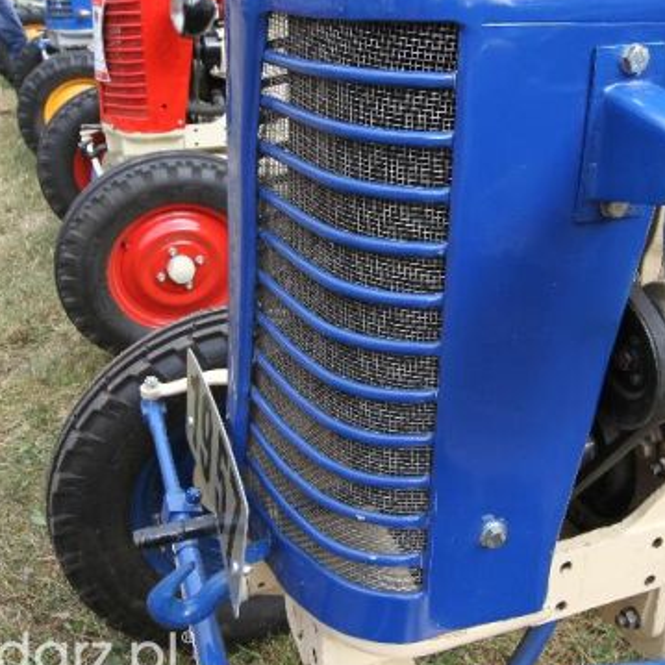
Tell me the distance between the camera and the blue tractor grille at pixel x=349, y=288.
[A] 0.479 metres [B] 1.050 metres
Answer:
B
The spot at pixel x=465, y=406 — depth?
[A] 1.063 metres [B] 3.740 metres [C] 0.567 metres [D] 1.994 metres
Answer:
A
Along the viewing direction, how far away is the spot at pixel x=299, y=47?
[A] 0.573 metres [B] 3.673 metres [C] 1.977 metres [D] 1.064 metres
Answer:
D
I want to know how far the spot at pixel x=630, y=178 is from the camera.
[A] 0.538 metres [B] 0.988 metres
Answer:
B
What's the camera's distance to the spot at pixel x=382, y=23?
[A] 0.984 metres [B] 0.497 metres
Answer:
A
